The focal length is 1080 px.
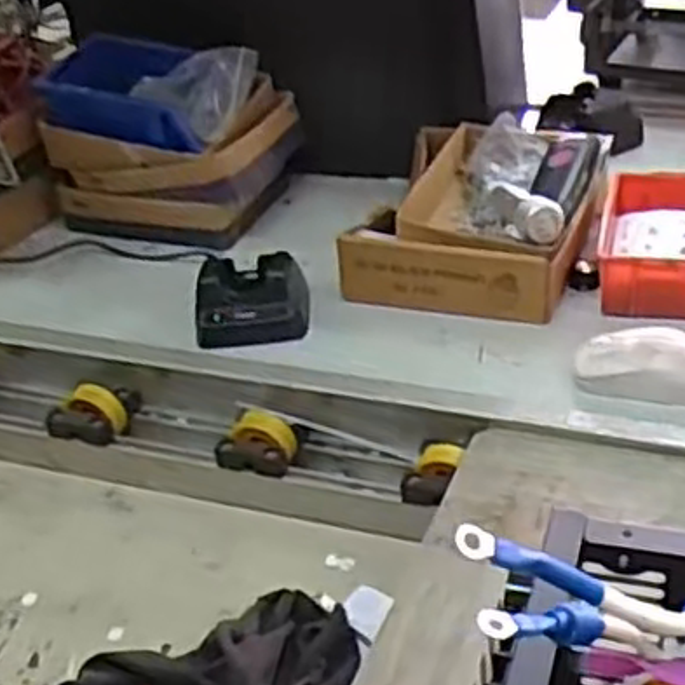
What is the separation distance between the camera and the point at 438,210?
2.981 ft

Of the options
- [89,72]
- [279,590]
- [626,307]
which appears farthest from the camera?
[89,72]

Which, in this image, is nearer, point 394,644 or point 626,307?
point 394,644

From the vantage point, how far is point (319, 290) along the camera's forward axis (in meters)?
0.885

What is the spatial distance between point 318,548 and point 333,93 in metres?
0.449

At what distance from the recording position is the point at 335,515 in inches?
29.70

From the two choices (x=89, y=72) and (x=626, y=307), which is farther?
(x=89, y=72)

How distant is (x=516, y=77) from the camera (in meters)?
1.107

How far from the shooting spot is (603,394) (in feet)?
2.373

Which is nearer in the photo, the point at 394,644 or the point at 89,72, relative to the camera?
the point at 394,644

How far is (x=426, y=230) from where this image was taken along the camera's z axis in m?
0.871

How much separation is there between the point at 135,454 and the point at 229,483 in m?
0.097

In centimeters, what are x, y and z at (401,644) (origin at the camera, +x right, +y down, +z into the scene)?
(3.3, 17.0, 59.1)

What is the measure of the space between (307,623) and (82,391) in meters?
0.266

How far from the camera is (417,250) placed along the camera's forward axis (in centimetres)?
85.0

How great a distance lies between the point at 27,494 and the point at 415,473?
0.319 m

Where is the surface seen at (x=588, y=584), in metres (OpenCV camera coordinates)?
(0.081, 0.080, 0.345)

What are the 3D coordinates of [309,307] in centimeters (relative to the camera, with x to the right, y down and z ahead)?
(-2.5, -2.6, 84.5)

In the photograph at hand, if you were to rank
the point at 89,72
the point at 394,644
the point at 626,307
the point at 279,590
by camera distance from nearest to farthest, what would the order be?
the point at 394,644
the point at 279,590
the point at 626,307
the point at 89,72

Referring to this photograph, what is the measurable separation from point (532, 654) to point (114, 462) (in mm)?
527

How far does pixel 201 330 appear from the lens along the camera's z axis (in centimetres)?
83.7

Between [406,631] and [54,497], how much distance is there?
1.151ft

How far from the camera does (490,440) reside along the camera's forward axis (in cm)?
71.3
